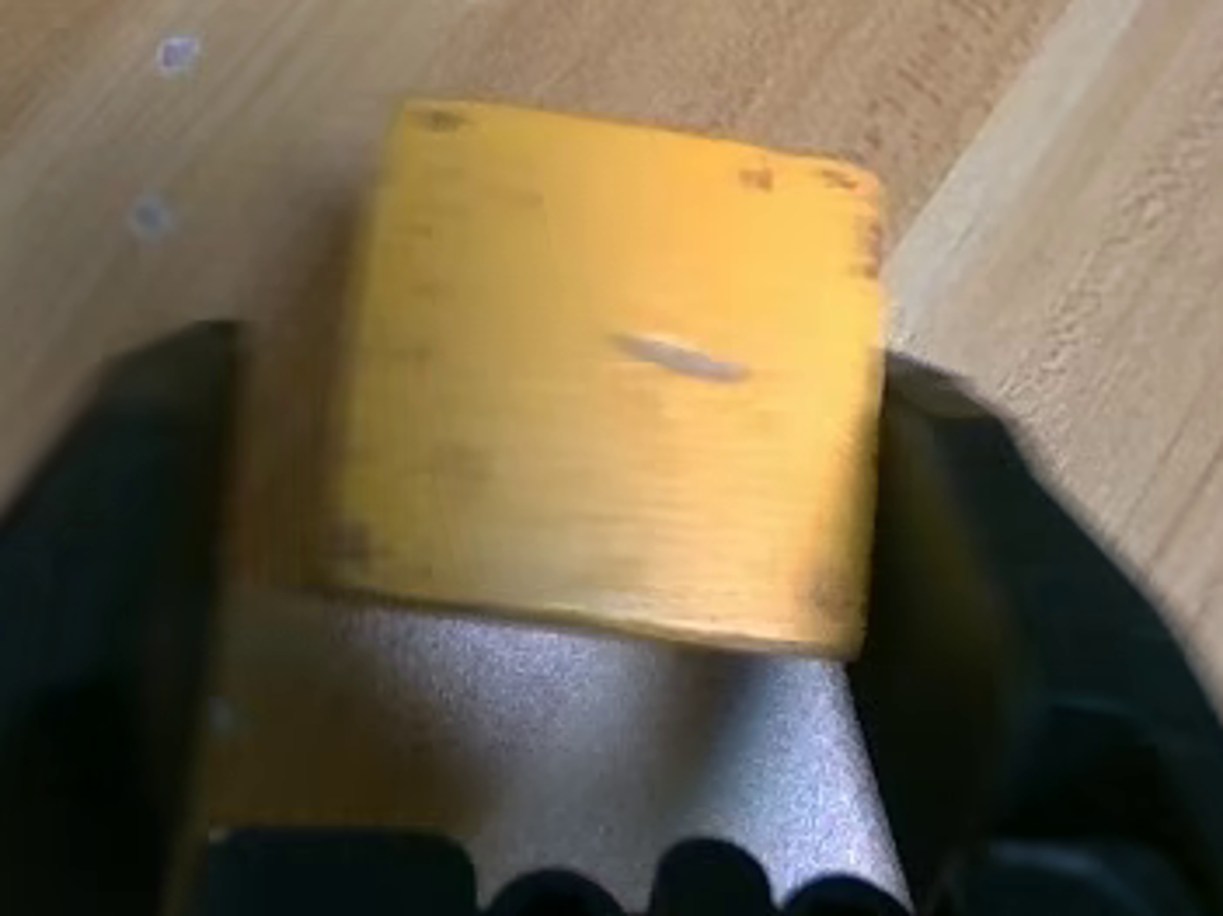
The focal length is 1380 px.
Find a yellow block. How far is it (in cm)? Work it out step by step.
Position in the image: (614, 360)
Endpoints: (355, 345), (877, 406)
Size in the image = √((877 − 355)² + (406 − 345)²) = 526 px
Physical size ≈ 4.0 cm
Depth = focal length × physical size ÷ size in the image = 1380 × 4.0 ÷ 526 = 10.5 cm
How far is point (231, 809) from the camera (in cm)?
12.8
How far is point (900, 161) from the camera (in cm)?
14.7
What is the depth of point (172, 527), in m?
0.090
